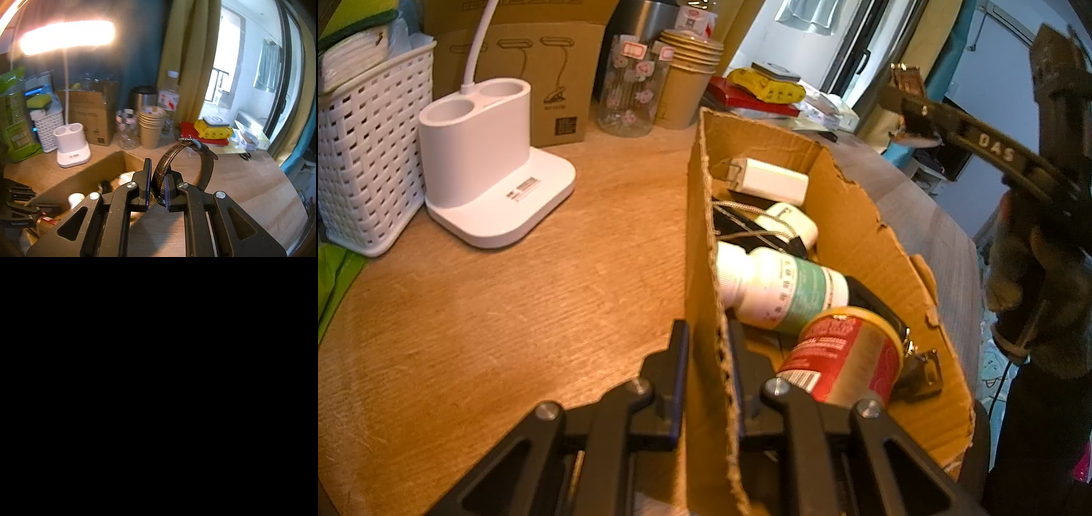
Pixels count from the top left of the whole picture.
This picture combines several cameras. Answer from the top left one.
Report the depth value at the brown leather watch at (183, 158).
0.345 m
Could you estimate how far the point at (186, 73) is from the camera?
0.363 m
What is the true 3D distance from the brown leather watch at (183, 158) to the point at (180, 120)?
0.168 m
distance camera the point at (65, 98)
0.253 m
